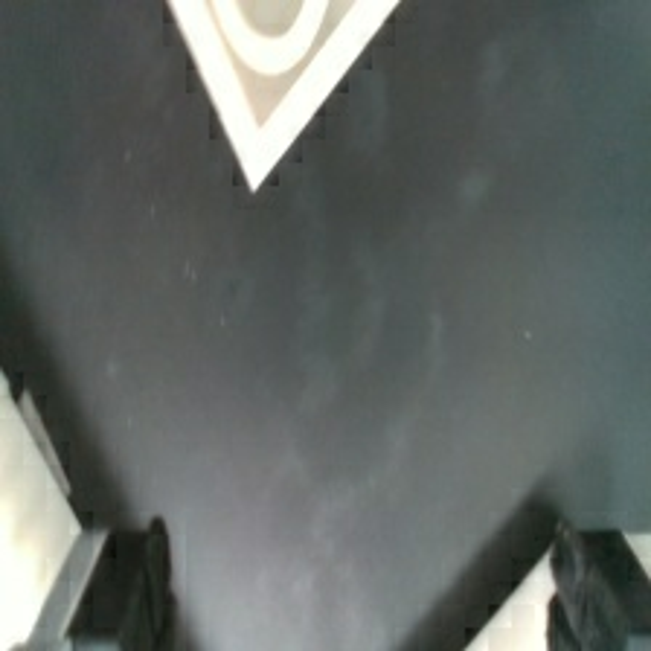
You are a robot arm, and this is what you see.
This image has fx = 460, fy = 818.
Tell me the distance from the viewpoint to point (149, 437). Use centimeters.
The camera is 16.1cm from point (149, 437).
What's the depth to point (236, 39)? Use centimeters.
The camera is 12.1cm from point (236, 39).
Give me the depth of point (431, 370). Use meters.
I'd say 0.173m.
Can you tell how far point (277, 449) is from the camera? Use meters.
I'd say 0.169m.
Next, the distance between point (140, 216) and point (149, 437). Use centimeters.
4.3cm
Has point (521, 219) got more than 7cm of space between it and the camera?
yes
